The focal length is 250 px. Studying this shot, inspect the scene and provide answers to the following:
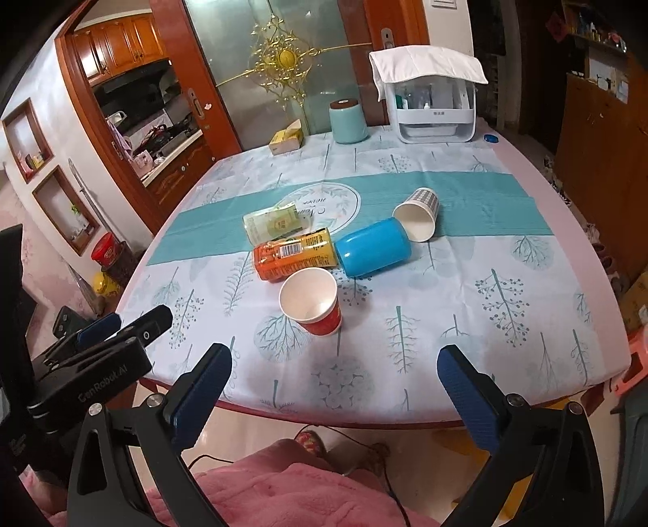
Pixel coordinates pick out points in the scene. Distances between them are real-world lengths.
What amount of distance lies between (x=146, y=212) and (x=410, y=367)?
1.70 m

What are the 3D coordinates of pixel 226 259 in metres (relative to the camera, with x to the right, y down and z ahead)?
(-0.231, -0.039, 0.496)

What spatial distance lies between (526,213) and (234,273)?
62.1cm

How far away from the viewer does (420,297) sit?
1.139 feet

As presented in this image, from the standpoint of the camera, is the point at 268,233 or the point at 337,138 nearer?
the point at 268,233

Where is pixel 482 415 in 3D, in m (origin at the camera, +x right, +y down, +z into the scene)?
(0.054, 0.051, 0.069)

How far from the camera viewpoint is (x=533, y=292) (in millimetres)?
300

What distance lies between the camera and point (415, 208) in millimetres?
381

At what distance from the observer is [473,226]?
40.9cm

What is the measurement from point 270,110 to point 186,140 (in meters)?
1.42

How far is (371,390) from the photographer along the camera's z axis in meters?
0.28

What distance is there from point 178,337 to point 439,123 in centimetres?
84.0

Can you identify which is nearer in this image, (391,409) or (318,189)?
(391,409)

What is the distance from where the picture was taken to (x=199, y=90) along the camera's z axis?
0.70 metres

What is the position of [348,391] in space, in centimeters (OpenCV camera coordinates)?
(1.7, 14.2, 28.9)

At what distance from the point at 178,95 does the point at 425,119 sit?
106.52 inches

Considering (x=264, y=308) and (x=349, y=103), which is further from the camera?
(x=349, y=103)

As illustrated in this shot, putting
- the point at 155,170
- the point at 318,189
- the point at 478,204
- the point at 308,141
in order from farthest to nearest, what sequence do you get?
the point at 155,170 > the point at 308,141 > the point at 318,189 > the point at 478,204

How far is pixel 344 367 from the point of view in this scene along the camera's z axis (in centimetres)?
31.0

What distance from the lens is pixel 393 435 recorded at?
2.745 feet

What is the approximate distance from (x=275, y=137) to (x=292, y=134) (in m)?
0.07

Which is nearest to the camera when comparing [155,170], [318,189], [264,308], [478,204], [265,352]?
[265,352]

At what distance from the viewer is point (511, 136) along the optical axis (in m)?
2.15
